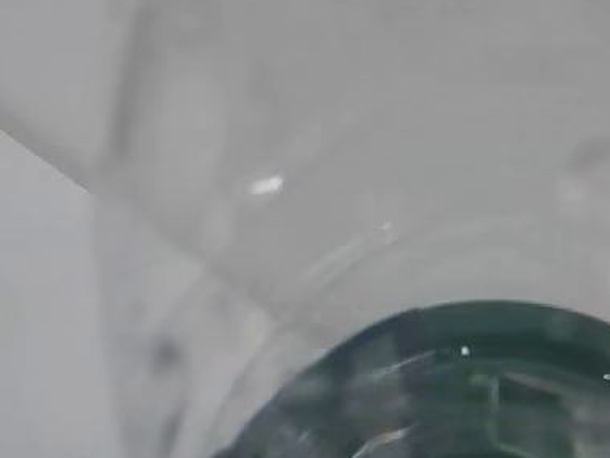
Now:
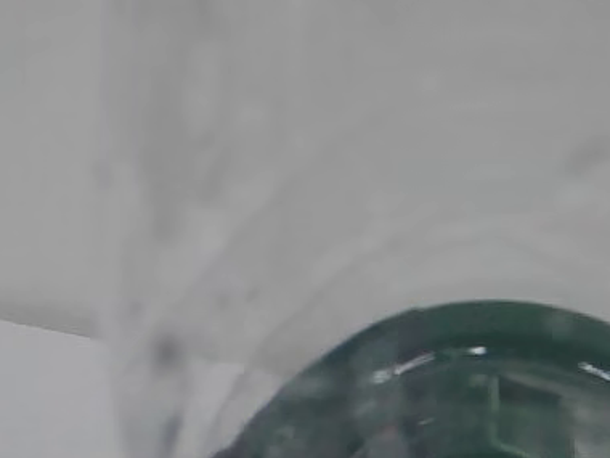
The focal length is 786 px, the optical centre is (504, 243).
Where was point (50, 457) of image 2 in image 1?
[81, 351]
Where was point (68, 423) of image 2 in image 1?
[106, 325]
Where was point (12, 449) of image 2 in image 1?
[49, 329]
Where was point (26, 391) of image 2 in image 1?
[79, 280]
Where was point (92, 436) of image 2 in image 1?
[124, 346]
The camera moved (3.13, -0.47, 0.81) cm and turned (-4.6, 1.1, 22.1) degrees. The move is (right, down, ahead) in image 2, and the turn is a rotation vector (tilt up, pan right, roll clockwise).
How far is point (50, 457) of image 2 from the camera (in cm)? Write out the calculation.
Same point in image 1: (81, 351)
Lens distortion: small
With the camera's turn undone = (81, 351) rotated by (4.6, -1.1, -22.1) degrees = (128, 442)
Disparity in x = 128 - 50 = 78 px
Pixels from centre = 128 - 504 = -376 px
Depth = (focal length * move right - pixels from centre * move ahead) / disparity = (786 * 3.13 - (-376) * 0.81) / 78 = (2460.18 - (-304.56)) / 78 = 2764.74 / 78 = 35.4 cm
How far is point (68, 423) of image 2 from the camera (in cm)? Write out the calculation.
Same point in image 1: (106, 325)
Lens distortion: small
With the camera's turn undone = (106, 325) rotated by (4.6, -1.1, -22.1) degrees = (141, 409)
Disparity in x = 141 - 68 = 73 px
Pixels from centre = 141 - 504 = -363 px
Depth = (focal length * move right - pixels from centre * move ahead) / disparity = (786 * 3.13 - (-363) * 0.81) / 73 = (2460.18 - (-294.03)) / 73 = 2754.21 / 73 = 37.7 cm
